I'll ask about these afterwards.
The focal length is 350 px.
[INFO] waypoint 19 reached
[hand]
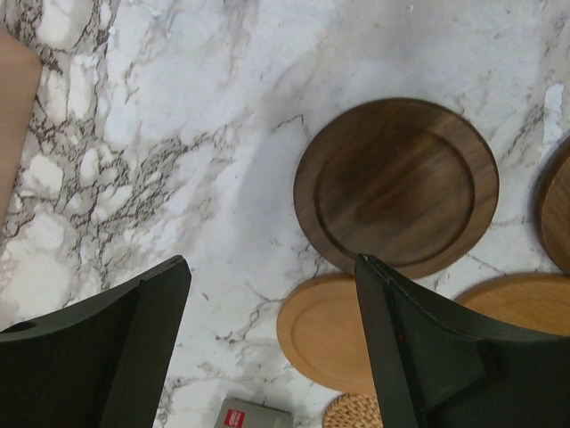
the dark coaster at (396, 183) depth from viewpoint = 6.1 inches
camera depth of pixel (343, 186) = 6.3 inches
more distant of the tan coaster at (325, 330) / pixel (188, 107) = The tan coaster at (325, 330)
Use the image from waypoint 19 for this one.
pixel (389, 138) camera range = 5.8 inches
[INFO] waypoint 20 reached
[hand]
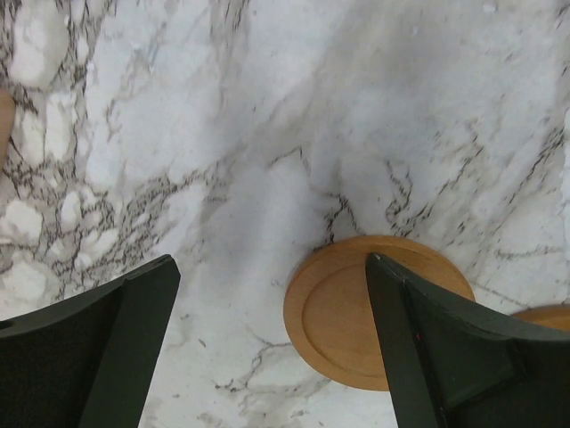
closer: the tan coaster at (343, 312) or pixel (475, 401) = Pixel (475, 401)
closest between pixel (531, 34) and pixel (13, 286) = Pixel (531, 34)
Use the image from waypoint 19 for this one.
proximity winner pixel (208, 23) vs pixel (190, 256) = Pixel (208, 23)
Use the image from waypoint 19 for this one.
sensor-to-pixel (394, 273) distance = 4.6 inches
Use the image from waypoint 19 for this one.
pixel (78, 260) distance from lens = 9.0 inches
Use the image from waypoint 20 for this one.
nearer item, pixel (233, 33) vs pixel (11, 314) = Pixel (233, 33)
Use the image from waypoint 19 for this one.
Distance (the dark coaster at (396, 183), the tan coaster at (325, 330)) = 3.9 inches
